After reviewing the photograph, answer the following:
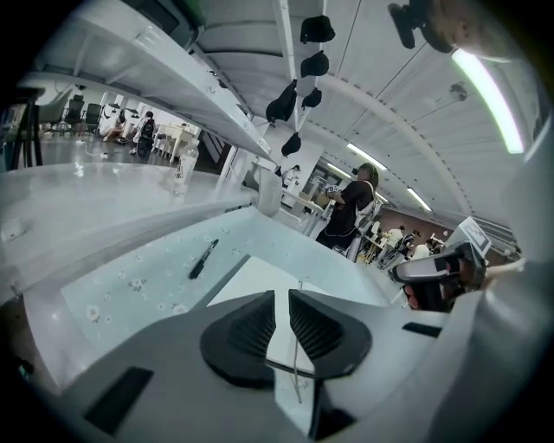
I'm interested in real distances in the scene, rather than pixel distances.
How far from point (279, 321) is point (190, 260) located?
20.6 cm

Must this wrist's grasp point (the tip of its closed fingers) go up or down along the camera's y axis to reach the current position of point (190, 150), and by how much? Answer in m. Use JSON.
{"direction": "up", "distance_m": 0.316}

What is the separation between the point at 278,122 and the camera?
1228mm

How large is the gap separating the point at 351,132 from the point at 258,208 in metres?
3.497

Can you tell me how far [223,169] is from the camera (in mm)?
1554

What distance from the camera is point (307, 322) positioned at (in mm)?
76

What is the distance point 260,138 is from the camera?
2.061 ft

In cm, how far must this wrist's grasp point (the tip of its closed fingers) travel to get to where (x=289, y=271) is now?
26.9

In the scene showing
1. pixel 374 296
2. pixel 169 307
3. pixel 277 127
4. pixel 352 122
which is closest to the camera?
pixel 169 307

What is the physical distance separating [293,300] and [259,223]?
483mm

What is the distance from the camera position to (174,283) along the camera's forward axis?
0.170m

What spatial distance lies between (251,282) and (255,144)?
72.3 centimetres

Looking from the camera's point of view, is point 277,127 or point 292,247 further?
point 277,127

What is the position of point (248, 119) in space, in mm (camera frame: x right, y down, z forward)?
(-125, -421, 445)

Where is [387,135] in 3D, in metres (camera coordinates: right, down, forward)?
(2.317, -1.867, 1.986)

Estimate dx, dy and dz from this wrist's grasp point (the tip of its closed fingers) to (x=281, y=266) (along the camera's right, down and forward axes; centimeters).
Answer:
(0.1, 7.4, 25.4)

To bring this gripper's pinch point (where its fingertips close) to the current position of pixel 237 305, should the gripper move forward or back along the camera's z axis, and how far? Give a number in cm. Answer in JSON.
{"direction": "back", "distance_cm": 3.2}

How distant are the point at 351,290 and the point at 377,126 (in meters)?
3.267

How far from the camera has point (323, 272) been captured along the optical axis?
0.438 meters

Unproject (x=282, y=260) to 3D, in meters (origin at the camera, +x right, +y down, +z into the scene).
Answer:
(0.013, 0.117, 0.400)

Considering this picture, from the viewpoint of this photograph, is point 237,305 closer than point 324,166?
Yes

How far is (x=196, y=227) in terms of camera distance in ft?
0.996

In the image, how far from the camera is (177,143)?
2.301 meters

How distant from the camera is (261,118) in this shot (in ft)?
4.302

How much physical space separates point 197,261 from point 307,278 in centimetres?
29.7

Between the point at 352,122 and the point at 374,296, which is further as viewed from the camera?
the point at 352,122

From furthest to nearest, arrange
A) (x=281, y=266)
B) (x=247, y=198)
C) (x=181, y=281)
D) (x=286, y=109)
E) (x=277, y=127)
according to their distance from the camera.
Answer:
1. (x=277, y=127)
2. (x=247, y=198)
3. (x=286, y=109)
4. (x=281, y=266)
5. (x=181, y=281)
